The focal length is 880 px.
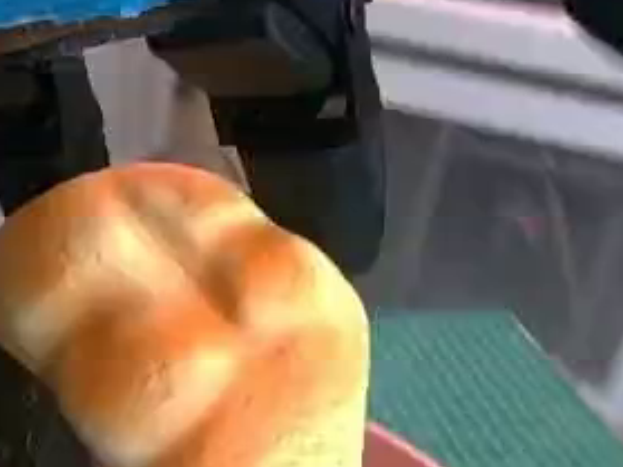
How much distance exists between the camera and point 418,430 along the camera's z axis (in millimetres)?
454

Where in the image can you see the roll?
[175, 380]

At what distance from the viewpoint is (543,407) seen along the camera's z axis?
49.2 cm

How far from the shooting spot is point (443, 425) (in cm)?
46.2

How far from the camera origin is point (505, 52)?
3.291 ft

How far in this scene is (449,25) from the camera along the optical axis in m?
0.986
